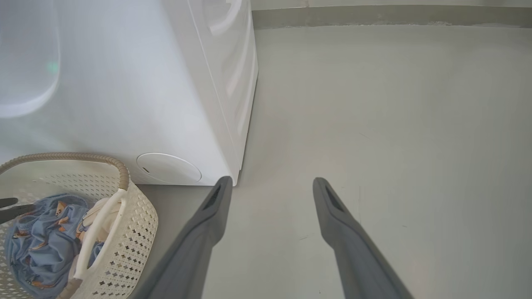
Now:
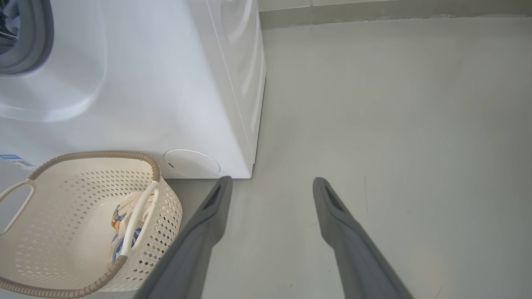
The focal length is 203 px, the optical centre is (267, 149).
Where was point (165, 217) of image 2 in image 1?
[135, 230]
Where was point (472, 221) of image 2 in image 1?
[473, 239]
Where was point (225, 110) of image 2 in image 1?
[205, 110]
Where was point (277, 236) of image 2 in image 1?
[263, 253]
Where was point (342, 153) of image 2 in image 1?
[335, 161]
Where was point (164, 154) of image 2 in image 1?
[137, 158]
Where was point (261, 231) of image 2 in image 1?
[245, 246]
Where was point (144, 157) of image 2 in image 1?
[113, 160]
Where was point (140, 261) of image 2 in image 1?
[101, 283]
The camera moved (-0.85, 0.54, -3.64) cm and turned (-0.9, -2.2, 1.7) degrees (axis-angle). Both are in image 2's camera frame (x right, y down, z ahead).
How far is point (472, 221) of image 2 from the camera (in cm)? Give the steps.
Same point in image 1: (473, 239)
Lens distortion: too large to triangulate
Estimated depth ≈ 32.8 cm
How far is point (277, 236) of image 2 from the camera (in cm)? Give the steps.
Same point in image 1: (263, 253)
Lens distortion: small
With the camera's turn undone = (263, 253) rotated by (0.9, 2.2, -1.7) degrees = (274, 249)
Parallax in y = 249 - 236 = 13 px
Pixels from centre = 249 - 149 = 100 px
Depth = (focal length × move down - pixels from centre × move ahead) / parallax = (203 × 0.54 - 100 × (-3.64)) / 13 = (109.62 - (-364)) / 13 = 473.62 / 13 = 36.4 cm
